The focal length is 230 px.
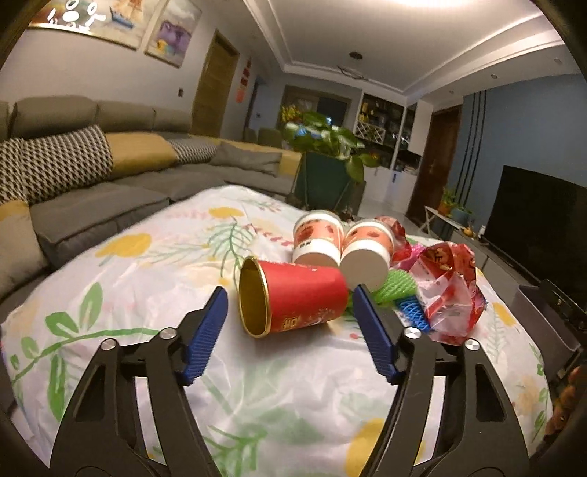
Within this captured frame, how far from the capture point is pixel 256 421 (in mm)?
102

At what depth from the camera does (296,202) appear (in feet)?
2.185

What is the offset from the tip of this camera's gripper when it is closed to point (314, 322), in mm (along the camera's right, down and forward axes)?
(19, 35, 38)

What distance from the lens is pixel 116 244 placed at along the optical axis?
0.690ft

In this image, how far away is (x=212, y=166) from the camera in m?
1.795

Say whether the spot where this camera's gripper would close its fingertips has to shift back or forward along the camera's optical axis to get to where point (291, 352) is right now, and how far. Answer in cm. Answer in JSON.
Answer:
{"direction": "forward", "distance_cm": 2.9}

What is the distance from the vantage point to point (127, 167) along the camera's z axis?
39.75 inches

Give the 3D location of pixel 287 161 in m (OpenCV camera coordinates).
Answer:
(-0.040, -0.692, 2.034)

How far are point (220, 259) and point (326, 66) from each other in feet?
16.004

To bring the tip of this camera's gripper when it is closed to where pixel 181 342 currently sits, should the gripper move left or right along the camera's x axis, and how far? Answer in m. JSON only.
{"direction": "left", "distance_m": 0.039}

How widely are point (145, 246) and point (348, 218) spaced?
766 mm

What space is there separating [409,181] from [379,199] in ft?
2.712

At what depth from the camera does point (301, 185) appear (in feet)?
2.090

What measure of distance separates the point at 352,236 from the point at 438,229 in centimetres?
321.7

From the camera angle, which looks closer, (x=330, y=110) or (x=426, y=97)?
(x=426, y=97)

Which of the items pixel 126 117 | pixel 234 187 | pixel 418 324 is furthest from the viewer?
pixel 126 117

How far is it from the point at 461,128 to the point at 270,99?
3899 millimetres

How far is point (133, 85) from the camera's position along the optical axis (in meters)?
1.165

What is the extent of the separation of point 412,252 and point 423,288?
6.7cm

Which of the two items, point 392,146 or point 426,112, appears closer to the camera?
point 426,112

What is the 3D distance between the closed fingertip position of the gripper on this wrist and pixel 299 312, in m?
0.032

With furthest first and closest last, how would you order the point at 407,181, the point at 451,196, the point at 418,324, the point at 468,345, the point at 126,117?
the point at 407,181 → the point at 451,196 → the point at 126,117 → the point at 418,324 → the point at 468,345

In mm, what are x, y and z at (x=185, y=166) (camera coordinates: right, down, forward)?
(-855, -549, 1600)

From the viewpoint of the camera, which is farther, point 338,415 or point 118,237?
point 118,237

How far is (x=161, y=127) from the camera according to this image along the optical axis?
153.9 cm

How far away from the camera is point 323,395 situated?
12.7 centimetres

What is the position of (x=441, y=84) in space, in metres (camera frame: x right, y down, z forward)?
(2.345, -2.354, 2.299)
